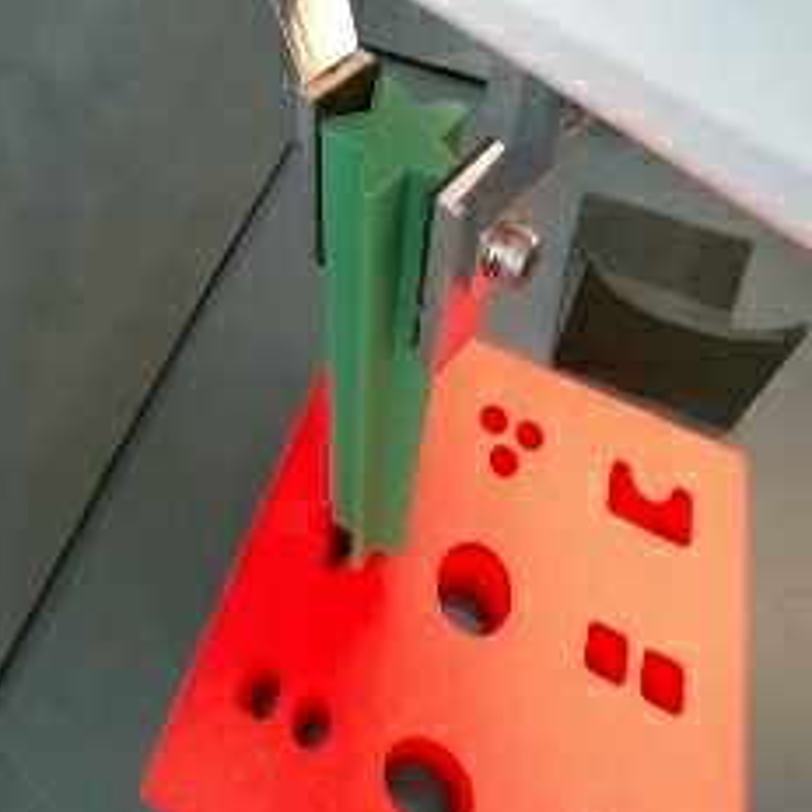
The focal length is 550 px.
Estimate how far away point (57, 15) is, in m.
0.341
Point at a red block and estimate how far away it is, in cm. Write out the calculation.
Location: (600, 687)
Opposite edges: (229, 589), (743, 589)
Apparent size = 743 - 229 = 514 px
Real size ≈ 24.8 cm
Depth = focal length * real size / apparent size = 550 * 24.8 / 514 = 26.5 cm
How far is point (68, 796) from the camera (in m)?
0.265
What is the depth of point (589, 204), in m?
0.408
